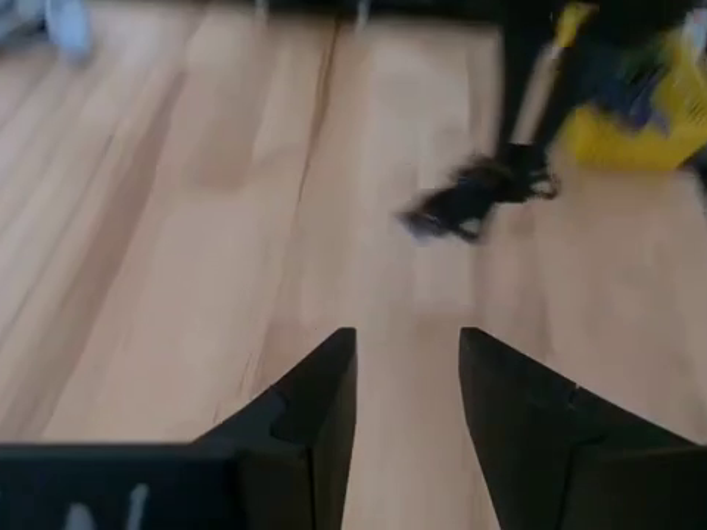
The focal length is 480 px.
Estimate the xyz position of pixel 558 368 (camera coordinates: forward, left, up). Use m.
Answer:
(0.301, -0.132, -0.067)

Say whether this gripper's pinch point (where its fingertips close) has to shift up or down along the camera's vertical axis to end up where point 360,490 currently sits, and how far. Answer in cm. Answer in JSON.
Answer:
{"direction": "down", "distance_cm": 10.3}

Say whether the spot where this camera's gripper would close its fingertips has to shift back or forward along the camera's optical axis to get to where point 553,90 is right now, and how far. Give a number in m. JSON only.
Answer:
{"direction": "forward", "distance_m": 0.075}

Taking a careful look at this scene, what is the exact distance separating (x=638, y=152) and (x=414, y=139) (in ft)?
0.609

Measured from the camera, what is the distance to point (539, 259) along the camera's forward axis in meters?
0.349

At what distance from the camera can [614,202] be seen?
0.385 m

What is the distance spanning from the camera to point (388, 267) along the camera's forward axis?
0.340 meters

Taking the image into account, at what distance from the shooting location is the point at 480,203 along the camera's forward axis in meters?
0.179

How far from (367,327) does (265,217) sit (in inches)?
4.63

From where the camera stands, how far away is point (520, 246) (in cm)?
35.5

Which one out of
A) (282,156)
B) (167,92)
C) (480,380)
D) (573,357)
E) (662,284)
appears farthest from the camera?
(167,92)

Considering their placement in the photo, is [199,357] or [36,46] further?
[36,46]

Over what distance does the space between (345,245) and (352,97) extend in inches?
6.68

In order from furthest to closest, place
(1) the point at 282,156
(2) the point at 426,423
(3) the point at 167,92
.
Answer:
(3) the point at 167,92 → (1) the point at 282,156 → (2) the point at 426,423

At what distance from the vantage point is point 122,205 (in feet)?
1.188

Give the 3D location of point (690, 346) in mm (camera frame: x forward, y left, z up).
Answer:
(313, -228, -56)

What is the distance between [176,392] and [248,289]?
8.0 centimetres

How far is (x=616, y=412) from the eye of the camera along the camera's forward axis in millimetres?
64

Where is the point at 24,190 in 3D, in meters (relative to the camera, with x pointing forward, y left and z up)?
(0.367, 0.250, 0.056)

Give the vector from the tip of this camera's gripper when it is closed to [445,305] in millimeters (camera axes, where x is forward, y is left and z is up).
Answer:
(215, -49, -8)

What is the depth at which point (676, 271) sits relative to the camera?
13.69 inches

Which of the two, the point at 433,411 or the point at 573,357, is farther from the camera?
the point at 573,357

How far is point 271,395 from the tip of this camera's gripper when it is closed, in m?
0.044

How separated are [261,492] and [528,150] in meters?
0.180

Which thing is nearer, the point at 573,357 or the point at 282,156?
the point at 573,357

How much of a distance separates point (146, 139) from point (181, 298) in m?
0.163

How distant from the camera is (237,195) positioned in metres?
0.372
